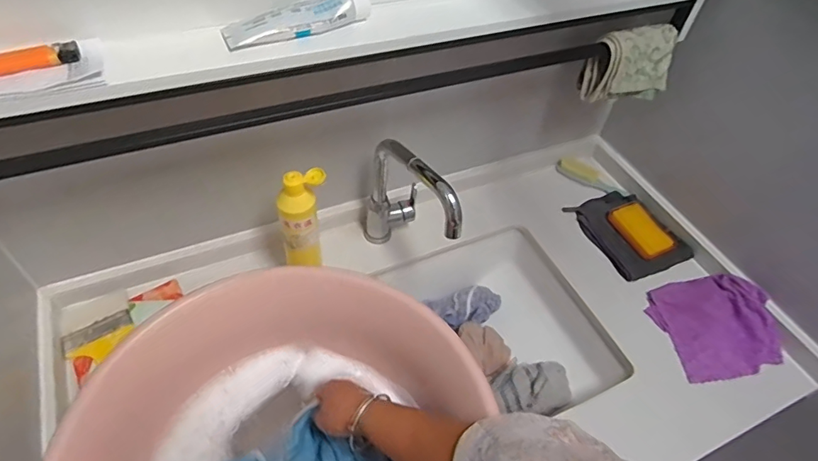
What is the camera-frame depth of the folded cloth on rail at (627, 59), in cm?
78.7
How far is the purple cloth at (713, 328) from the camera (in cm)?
80.8
